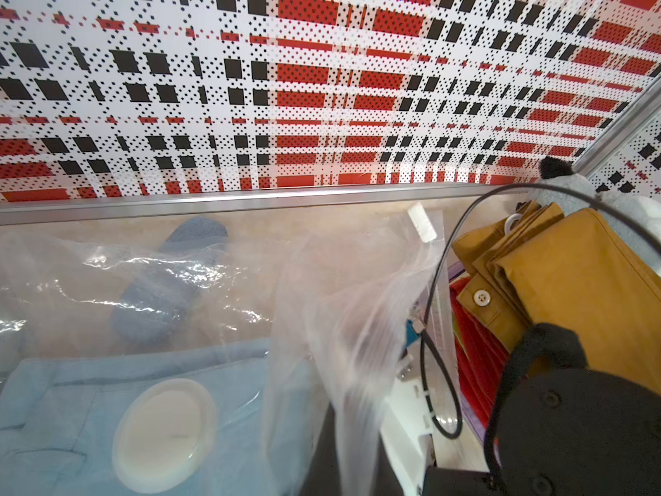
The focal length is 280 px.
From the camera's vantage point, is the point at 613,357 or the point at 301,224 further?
the point at 301,224

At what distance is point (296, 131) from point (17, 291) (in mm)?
385

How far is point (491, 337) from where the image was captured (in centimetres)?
27.9

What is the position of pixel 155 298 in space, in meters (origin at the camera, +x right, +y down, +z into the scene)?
(-0.202, 0.055, 0.335)

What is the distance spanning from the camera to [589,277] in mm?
275

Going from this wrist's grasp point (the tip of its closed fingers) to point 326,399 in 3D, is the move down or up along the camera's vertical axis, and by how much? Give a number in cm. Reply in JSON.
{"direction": "down", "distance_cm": 10.3}

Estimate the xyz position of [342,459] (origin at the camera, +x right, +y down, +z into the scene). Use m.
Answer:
(0.003, 0.047, 0.066)

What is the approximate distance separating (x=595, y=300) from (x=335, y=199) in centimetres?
37.6

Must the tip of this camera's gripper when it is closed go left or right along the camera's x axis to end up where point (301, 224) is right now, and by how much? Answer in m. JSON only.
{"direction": "left", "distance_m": 0.050}

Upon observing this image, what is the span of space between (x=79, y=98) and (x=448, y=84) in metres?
0.496

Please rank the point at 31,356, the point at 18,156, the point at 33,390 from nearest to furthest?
the point at 33,390 < the point at 31,356 < the point at 18,156

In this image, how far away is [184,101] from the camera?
0.366m

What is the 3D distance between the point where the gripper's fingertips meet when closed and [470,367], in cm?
27.0

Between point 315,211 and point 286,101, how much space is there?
6.28 inches

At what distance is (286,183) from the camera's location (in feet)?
1.709

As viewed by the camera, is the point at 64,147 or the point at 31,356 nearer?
the point at 31,356

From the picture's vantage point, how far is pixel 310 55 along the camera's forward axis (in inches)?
13.95

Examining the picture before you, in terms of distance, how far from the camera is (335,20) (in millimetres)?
328

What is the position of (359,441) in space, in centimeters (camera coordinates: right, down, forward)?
(0.8, 4.6, 7.1)

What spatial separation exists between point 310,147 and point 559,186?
17.39 inches

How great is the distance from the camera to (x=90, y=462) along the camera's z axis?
24.9cm

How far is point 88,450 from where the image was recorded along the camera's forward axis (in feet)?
0.833

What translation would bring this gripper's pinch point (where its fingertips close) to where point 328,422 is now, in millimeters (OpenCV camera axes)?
(-6, -4, -18)

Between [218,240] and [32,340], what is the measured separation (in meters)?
0.200

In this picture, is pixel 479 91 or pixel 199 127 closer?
pixel 199 127

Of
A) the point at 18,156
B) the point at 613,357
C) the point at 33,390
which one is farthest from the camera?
the point at 18,156

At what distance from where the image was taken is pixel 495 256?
0.278m
